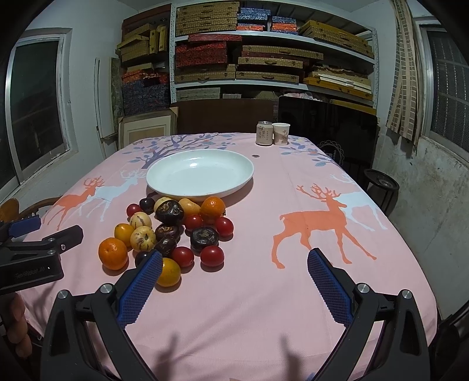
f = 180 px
The distance separating the white plate at 196,175 and the dark wrinkled fruit at 202,237 is roughly 23.2 cm.
Of the white plate and the red tomato at 212,257, nearest the camera position is the red tomato.
From where the picture was taken, the pale yellow fruit at 140,219 is about 27.1 cm away.
For the red tomato at 212,257, the width is 3.2 cm.
The 3D distance between the pale yellow fruit at 140,219 and the red tomato at 212,257 comes to 14.4 cm.
